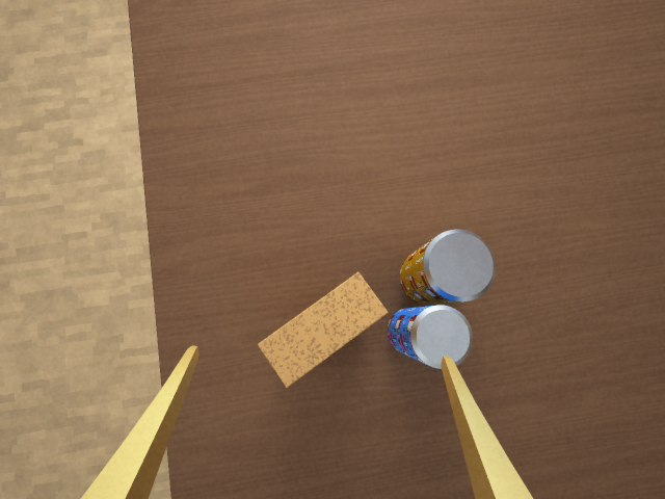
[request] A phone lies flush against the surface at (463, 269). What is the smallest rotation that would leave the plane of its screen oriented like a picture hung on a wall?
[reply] 90°
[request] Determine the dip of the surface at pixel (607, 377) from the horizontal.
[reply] 0°
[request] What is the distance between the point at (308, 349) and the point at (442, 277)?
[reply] 5.5 inches
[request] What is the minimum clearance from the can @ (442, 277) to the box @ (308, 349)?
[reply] 2.1 inches
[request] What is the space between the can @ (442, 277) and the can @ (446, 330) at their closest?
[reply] 0.3 inches
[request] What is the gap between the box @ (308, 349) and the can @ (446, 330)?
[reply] 1.2 inches
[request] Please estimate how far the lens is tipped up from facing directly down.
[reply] 9°
